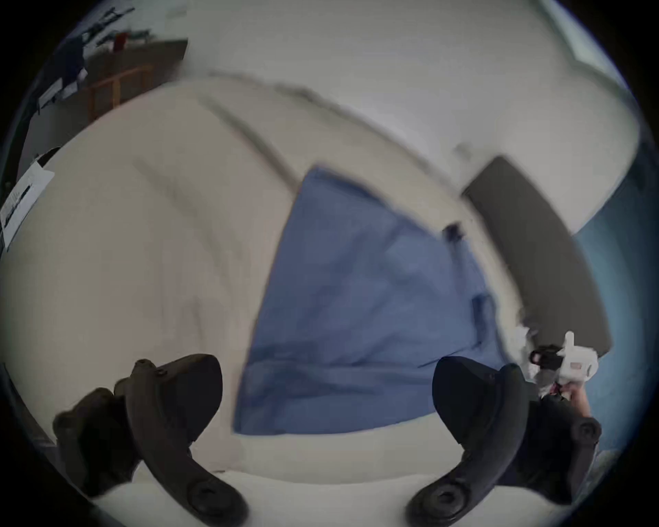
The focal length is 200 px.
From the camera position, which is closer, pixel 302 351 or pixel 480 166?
pixel 302 351

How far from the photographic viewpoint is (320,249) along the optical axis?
0.296 metres

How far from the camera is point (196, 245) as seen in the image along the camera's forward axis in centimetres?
20.7

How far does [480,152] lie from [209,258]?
1.708 meters

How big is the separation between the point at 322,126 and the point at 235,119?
36.0 centimetres

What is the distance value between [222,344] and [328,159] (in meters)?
0.495

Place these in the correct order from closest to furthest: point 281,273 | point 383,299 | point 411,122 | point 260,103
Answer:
1. point 281,273
2. point 383,299
3. point 260,103
4. point 411,122

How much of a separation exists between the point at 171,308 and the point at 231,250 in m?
0.102

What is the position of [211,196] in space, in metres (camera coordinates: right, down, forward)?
(-0.179, -0.103, 0.252)

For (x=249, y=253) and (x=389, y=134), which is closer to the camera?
(x=249, y=253)

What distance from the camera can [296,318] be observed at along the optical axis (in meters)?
0.226

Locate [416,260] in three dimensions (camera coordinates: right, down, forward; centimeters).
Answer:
(18.7, -0.7, 39.2)

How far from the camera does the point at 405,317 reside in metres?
0.303

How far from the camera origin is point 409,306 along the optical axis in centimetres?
31.9

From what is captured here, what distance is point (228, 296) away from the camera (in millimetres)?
197

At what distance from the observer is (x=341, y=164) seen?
501mm

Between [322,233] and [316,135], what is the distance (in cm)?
45.4

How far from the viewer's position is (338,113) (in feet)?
3.135

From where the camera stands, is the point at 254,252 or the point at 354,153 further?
the point at 354,153

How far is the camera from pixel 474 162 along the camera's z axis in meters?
1.086

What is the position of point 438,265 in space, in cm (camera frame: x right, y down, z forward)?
(26.6, 0.4, 43.2)

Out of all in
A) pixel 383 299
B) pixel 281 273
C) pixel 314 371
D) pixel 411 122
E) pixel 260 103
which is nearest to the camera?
pixel 314 371

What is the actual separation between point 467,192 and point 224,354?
180.1 centimetres
